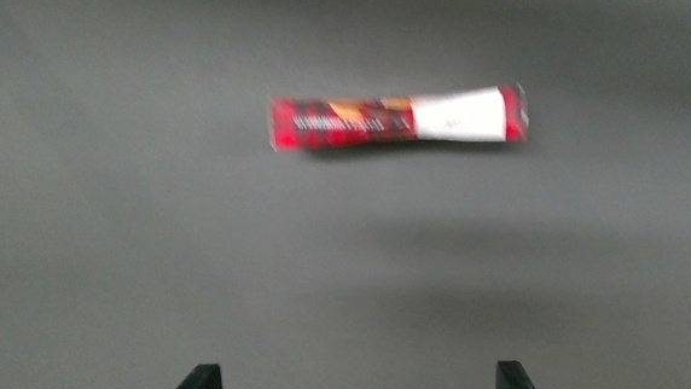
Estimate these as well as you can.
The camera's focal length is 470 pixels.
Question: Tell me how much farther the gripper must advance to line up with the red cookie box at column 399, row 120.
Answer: approx. 0.241m

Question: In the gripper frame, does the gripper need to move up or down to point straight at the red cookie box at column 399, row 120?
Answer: up

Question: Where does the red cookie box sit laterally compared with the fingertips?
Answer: right: 0.021m

